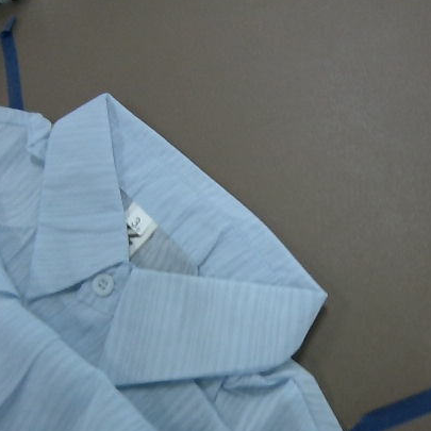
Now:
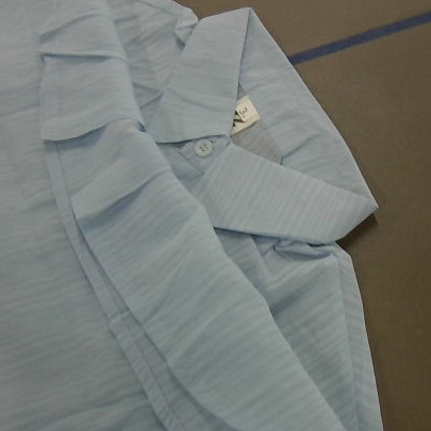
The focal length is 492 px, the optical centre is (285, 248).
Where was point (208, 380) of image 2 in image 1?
out of view
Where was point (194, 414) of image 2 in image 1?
out of view
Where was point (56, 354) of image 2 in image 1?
out of view
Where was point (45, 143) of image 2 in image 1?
out of view
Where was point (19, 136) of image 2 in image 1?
out of view
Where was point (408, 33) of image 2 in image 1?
out of view
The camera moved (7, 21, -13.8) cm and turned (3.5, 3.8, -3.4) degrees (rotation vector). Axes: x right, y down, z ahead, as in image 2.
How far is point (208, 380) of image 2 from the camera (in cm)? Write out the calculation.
Match in image 1: out of view, so can't triangulate
Depth by eye ≈ 25.4 cm
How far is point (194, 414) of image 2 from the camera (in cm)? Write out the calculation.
Match in image 1: out of view, so can't triangulate
Depth by eye ≈ 25.2 cm
